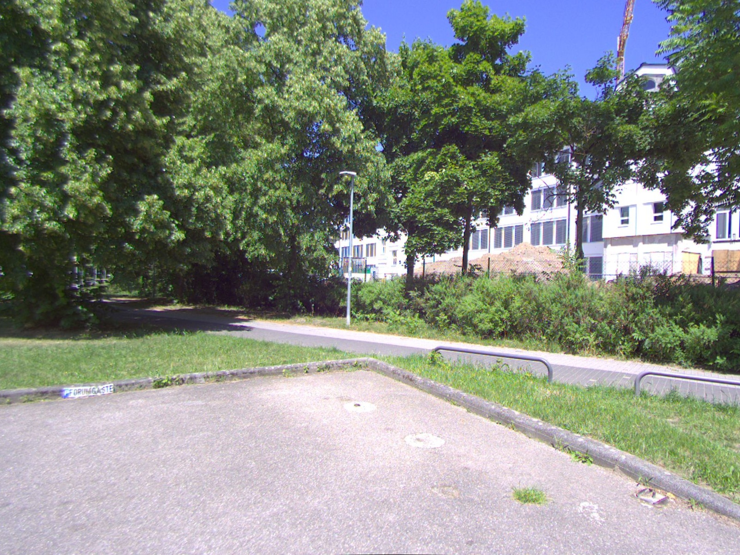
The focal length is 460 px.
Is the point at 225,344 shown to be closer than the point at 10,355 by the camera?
No

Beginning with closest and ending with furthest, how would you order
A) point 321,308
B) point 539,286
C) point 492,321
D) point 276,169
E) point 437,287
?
point 539,286
point 492,321
point 437,287
point 276,169
point 321,308

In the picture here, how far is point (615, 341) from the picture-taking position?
9.45m

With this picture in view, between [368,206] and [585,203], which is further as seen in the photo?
[368,206]

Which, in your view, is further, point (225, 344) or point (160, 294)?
point (160, 294)

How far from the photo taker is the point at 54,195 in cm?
952

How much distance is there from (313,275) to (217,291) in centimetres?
696

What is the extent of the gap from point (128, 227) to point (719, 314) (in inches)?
502

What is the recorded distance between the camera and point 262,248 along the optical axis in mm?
15515

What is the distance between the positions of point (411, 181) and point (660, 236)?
1225 inches

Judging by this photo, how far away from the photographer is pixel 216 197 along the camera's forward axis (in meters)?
13.5

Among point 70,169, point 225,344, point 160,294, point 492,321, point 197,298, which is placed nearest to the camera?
point 225,344

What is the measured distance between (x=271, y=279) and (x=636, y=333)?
1601 centimetres

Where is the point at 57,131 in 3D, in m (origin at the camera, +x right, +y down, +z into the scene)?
(-6.14, -2.76, 9.35)

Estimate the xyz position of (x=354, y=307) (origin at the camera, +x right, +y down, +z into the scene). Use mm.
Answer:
(-466, 881, 14048)

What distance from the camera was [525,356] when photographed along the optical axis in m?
7.79

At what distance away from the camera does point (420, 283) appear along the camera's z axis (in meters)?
14.1

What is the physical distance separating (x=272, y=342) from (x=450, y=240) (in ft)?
21.3

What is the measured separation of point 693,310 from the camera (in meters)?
8.98

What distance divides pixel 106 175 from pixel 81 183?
108 centimetres

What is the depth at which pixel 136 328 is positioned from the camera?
1034 centimetres

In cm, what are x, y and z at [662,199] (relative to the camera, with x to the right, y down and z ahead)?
(1115, -285, 1681)

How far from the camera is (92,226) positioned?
34.4 feet
